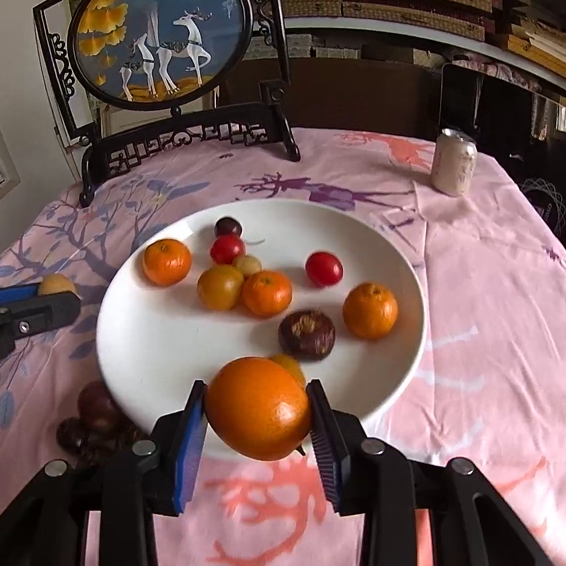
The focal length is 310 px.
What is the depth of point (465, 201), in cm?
34.6
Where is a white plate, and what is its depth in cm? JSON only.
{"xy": [159, 342], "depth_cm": 23.8}
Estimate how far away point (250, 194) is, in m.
0.380
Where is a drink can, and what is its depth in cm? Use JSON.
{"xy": [457, 152], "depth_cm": 31.4}
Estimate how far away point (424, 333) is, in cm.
18.5
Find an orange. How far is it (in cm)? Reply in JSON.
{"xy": [256, 408], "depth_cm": 9.8}
